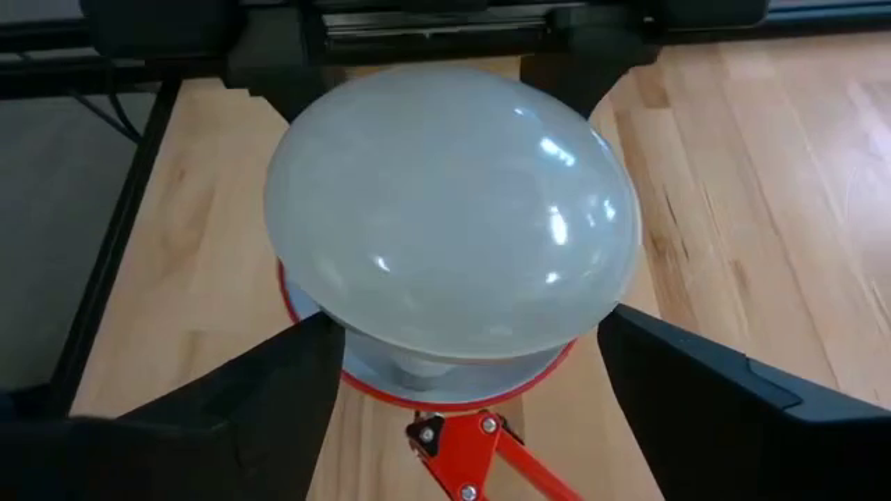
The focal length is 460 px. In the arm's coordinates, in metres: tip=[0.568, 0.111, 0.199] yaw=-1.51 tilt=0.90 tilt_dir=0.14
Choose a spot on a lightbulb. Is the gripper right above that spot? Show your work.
Lightbulb: pixel (451, 209)
Where the gripper would land: (487, 329)
Gap right in the image ≈ -0.005 m
Gap up in the image ≈ 0.011 m
Image right, in the arm's axes = (cos(yaw), sin(yaw)) = (cos(-1.51), sin(-1.51)) = (0.061, -0.998)
Image up, in the arm's axes = (-sin(yaw), cos(yaw)) = (0.998, 0.061)
Move = gap right × image right + gap up × image up = -0.005 × (0.061, -0.998) + 0.011 × (0.998, 0.061) = (0.011, 0.006) m
Goal = tip + move = (0.568, 0.111) + (0.011, 0.006) = (0.579, 0.117) m
Length of the move = √(0.011² + 0.006²) = 0.013 m
Lined up (within 0.02 m)? 0.013 < 0.02, so yes
